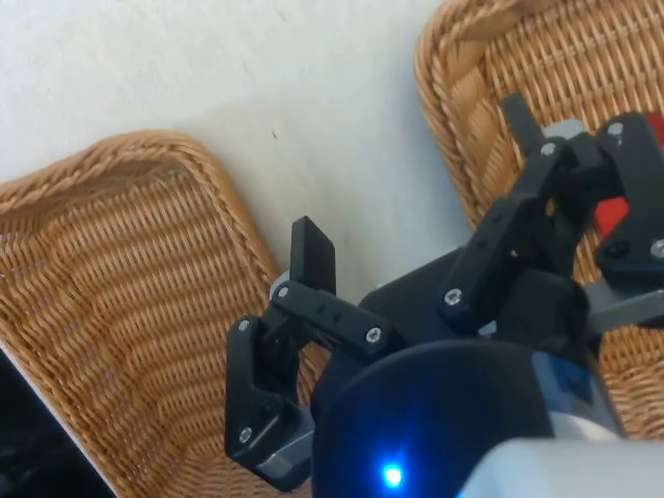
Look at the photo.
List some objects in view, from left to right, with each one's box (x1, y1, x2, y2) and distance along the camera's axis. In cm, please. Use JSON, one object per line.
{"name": "brown wicker basket", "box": [0, 132, 277, 498], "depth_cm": 44.1}
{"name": "brown wicker basket", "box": [416, 0, 664, 438], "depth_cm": 33.3}

